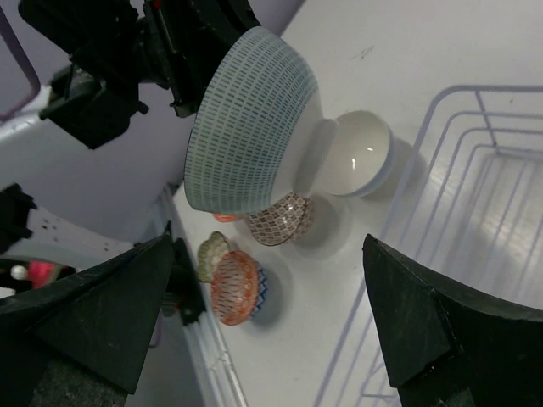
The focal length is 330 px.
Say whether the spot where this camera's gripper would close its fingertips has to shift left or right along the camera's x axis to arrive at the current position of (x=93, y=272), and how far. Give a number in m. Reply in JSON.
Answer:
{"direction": "left", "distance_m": 0.050}

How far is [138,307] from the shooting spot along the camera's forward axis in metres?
0.116

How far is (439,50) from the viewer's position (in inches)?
17.82

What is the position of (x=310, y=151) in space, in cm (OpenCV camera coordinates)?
(1.7, -2.7, 17.8)

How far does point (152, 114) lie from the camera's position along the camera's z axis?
76.4 centimetres

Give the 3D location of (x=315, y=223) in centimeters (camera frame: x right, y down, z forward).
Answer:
(5.7, 3.4, 52.1)

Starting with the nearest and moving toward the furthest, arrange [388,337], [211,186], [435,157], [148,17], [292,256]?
[388,337] < [211,186] < [148,17] < [435,157] < [292,256]

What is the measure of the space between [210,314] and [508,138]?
55.0 centimetres

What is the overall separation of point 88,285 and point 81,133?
296 mm

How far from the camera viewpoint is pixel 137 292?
0.115 m

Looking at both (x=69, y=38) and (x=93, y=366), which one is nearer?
(x=93, y=366)

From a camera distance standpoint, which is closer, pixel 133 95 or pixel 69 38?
pixel 69 38

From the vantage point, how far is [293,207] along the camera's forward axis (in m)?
0.495

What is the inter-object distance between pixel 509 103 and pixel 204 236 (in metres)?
0.578

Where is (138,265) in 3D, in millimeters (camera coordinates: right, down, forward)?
(-49, 22, 116)

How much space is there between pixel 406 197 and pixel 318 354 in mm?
243

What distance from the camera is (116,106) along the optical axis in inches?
12.16

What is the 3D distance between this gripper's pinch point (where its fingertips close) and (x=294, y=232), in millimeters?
318

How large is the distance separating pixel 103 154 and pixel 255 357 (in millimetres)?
574

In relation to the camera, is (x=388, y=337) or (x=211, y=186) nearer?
(x=388, y=337)

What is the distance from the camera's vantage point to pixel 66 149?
345 millimetres

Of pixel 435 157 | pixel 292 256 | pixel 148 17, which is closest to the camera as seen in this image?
pixel 148 17

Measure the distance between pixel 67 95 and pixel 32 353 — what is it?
0.310 meters

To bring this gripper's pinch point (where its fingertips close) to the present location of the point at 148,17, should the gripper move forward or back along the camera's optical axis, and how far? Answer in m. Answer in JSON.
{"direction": "forward", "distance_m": 0.076}

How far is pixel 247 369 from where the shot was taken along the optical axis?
0.538 m

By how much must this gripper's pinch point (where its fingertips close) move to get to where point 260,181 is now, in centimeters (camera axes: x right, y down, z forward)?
(-0.3, -2.8, 1.5)

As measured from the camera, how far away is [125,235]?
0.959 meters
